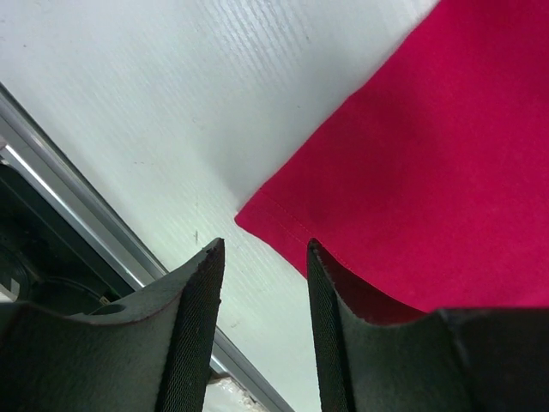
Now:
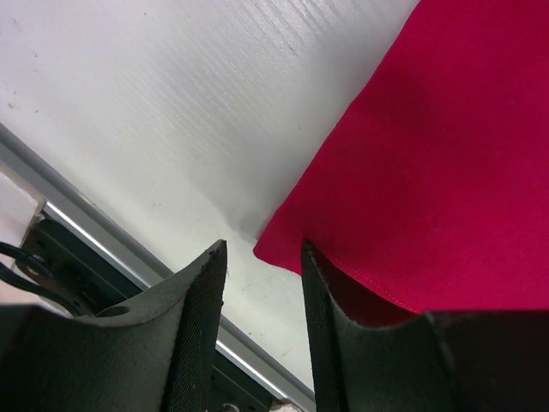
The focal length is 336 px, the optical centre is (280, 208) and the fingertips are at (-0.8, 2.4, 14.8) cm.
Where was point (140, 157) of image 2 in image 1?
[134, 112]
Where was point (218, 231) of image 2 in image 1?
[200, 195]
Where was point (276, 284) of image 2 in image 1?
[243, 253]
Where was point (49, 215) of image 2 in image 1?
[6, 159]
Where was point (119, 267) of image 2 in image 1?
[76, 224]
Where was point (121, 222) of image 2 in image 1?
[90, 176]
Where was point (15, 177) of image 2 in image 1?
out of view
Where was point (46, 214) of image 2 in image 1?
[3, 158]
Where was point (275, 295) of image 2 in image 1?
[239, 264]
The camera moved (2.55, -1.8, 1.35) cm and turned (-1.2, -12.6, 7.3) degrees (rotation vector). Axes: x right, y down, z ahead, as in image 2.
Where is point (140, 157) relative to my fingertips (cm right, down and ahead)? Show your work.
In image 1: (134, 112)
Lens distortion: small
Corrected for the turn = (134, 112) rotated by (1.2, 12.6, -7.3) degrees = (204, 125)
Shift in x = 204 − 140 = 64 px
Pixels from centre = 204 − 280 = -76 px
Depth = (focal length × move right − pixels from centre × move ahead) ÷ shift = (336 × 2.55 − (-76) × 1.35) ÷ 64 = (856.8 − (-102.6)) ÷ 64 = 959.4 ÷ 64 = 15.0 cm
Right of the camera = (x − centre x) × depth ÷ focal length = (140 − 280) × 15.0 ÷ 336 = -6.2 cm
Down from the camera = (y − centre y) × depth ÷ focal length = (157 − 208) × 15.0 ÷ 336 = -2.3 cm
Offset = (right, down, depth) − fingertips = (-6.2, -2.3, 15.0) − (-0.8, 2.4, 14.8) = (-5.4, -4.7, 0.2) cm
Between the fingers? no
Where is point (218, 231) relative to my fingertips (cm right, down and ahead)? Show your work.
In image 1: (200, 195)
Lens distortion: small
Corrected for the turn = (200, 195) rotated by (1.2, 12.6, -7.3) degrees = (274, 194)
Shift in x = 274 − 218 = 56 px
Pixels from centre = 274 − 280 = -6 px
Depth = (focal length × move right − pixels from centre × move ahead) ÷ shift = (336 × 2.55 − (-6) × 1.35) ÷ 56 = (856.8 − (-8.1)) ÷ 56 = 864.9 ÷ 56 = 15.4 cm
Right of the camera = (x − centre x) × depth ÷ focal length = (218 − 280) × 15.4 ÷ 336 = -2.8 cm
Down from the camera = (y − centre y) × depth ÷ focal length = (231 − 208) × 15.4 ÷ 336 = 1.1 cm
Offset = (right, down, depth) − fingertips = (-2.8, 1.1, 15.4) − (-0.8, 2.4, 14.8) = (-2.0, -1.3, 0.6) cm
Between the fingers? maybe
